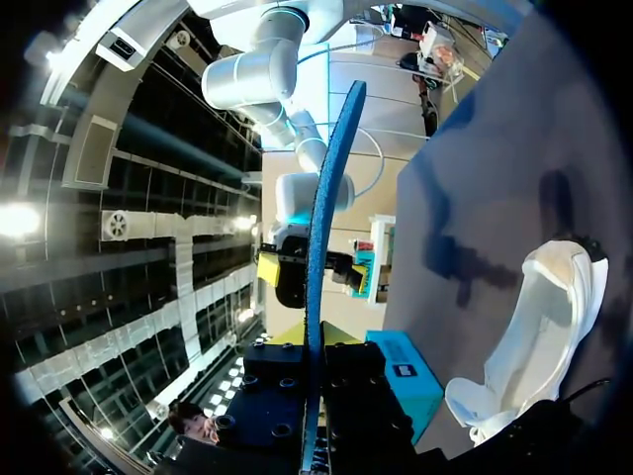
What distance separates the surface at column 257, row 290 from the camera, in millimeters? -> It's roughly 7176 mm from the lens.
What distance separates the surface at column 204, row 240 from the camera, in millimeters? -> It's roughly 5682 mm from the lens.
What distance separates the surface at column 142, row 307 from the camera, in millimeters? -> It's roughly 3612 mm from the lens.
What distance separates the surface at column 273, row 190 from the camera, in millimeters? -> It's roughly 2158 mm from the lens.
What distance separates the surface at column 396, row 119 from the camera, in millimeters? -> It's roughly 1953 mm from the lens.
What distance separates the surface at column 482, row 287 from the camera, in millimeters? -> It's roughly 278 mm from the lens.
